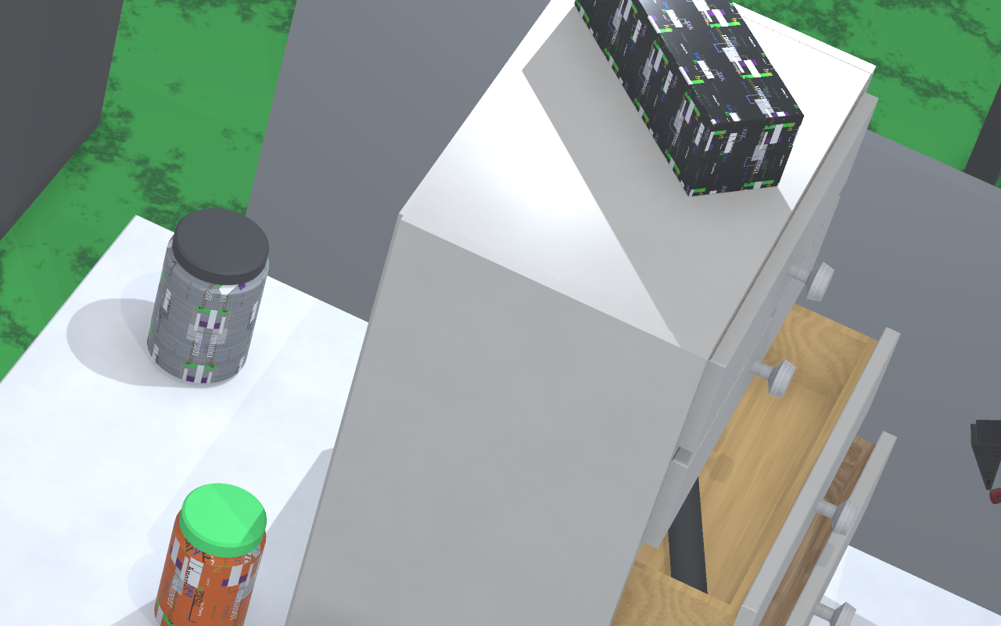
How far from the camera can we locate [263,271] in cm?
286.1

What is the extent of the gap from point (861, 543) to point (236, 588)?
3.011 feet

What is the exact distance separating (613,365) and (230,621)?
0.469 meters

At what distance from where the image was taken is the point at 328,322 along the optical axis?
117.93 inches

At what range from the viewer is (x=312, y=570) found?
2595 millimetres

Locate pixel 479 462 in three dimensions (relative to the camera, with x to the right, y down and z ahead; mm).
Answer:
(-14, 101, 2467)

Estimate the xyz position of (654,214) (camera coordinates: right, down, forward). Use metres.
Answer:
(0.103, -0.066, 2.426)

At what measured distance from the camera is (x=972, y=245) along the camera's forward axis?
10.370ft

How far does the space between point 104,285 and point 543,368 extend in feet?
2.220

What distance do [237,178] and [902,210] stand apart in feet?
4.593

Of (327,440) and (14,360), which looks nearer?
(327,440)

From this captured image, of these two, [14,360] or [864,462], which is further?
[14,360]

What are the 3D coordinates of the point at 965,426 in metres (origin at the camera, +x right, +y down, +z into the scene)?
(0.419, 0.103, 3.284)

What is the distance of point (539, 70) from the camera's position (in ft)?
8.225

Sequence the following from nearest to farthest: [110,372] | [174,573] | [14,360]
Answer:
1. [174,573]
2. [110,372]
3. [14,360]

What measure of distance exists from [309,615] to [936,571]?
0.949 metres

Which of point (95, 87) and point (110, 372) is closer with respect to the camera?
point (110, 372)

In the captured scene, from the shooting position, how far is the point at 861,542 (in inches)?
134.48

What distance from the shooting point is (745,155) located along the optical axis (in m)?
2.436

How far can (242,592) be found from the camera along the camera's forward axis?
2.678 metres

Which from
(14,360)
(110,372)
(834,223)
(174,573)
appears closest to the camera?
(174,573)

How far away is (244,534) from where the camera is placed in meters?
2.645

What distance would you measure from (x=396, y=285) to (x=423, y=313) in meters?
0.026
